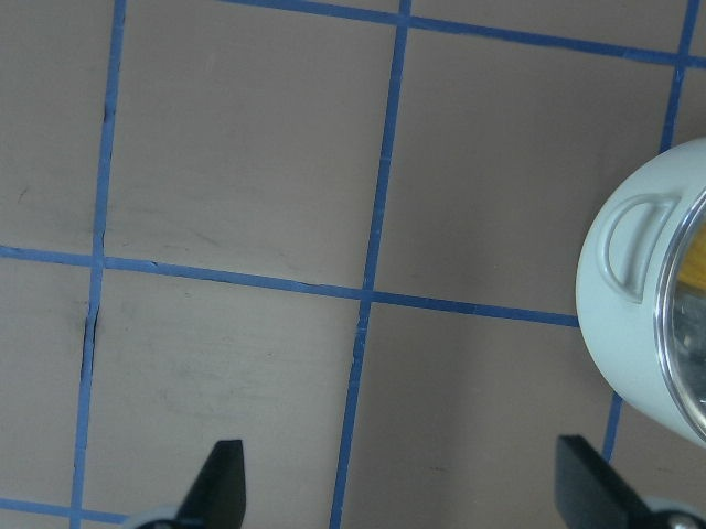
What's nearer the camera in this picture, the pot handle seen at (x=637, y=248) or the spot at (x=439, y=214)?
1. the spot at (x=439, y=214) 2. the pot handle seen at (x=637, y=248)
2
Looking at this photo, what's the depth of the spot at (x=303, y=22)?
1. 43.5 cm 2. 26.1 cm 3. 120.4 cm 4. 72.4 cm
1
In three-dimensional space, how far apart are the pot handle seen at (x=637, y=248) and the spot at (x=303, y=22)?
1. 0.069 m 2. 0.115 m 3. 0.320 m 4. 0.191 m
3
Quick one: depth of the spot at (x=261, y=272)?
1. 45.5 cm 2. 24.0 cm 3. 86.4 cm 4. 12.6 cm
1
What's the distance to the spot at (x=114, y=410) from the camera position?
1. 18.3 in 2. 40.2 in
1
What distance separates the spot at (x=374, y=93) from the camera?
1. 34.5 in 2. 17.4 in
2
